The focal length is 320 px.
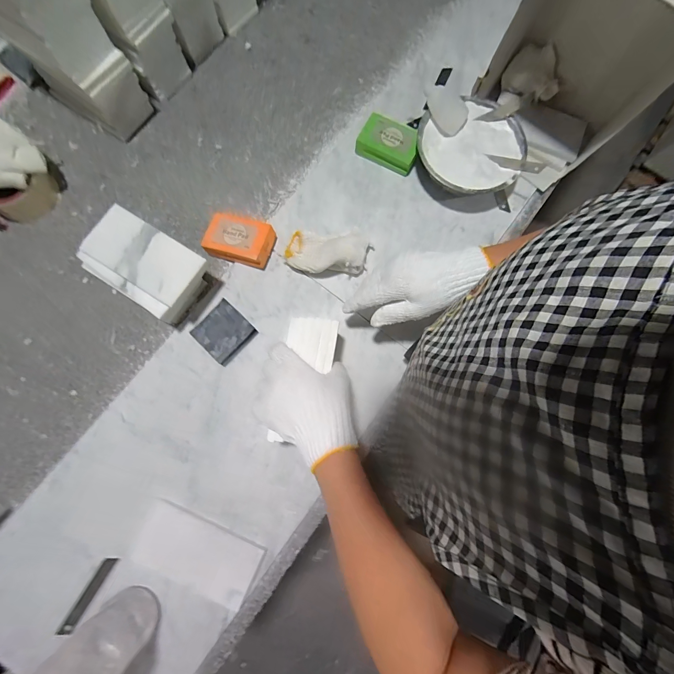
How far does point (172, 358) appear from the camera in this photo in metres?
0.46

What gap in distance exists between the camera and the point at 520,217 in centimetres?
53.9

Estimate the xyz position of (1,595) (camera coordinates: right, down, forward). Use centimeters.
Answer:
(-42.9, 33.1, 41.0)

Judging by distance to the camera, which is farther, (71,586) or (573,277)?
(71,586)

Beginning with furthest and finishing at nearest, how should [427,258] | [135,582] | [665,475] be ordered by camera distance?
[135,582] > [427,258] > [665,475]

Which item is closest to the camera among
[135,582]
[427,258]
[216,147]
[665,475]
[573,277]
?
[665,475]

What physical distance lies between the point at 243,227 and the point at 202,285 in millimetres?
107

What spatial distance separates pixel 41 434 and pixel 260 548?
0.34 meters

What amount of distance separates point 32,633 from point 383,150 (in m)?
0.81

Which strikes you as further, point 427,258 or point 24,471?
point 24,471

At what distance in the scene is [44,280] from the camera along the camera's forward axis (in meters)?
0.49

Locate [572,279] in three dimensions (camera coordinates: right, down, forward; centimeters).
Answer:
(13.0, -3.2, 17.7)

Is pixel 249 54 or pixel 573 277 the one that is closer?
pixel 573 277

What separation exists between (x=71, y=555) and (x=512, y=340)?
0.57 m

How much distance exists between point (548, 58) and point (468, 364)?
0.59 metres

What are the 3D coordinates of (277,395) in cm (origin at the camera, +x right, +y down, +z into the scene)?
(-6.5, 6.3, 34.8)

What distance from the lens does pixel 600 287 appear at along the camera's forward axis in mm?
164

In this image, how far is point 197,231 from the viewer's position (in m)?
0.51

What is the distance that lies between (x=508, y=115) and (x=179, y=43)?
54.4 centimetres

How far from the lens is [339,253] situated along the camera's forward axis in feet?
1.49

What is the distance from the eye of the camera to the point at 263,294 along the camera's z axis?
47.7cm

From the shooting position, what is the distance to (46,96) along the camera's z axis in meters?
0.55

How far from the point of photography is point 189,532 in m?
0.41
